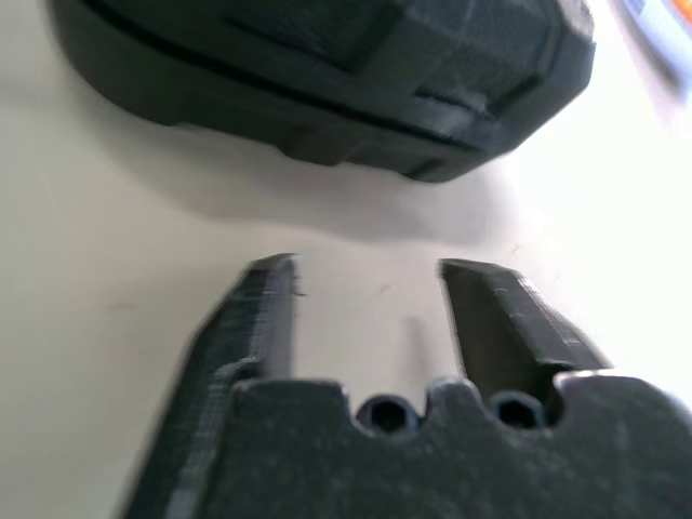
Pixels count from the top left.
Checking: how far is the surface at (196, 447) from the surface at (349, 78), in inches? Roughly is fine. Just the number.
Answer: 3
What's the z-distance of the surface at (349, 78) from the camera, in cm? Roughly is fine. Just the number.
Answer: 9
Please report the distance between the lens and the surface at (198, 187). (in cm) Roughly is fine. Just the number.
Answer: 11
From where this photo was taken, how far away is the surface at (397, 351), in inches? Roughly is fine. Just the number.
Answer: 5
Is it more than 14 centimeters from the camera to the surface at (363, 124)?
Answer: No.
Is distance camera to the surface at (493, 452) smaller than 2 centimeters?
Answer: No.
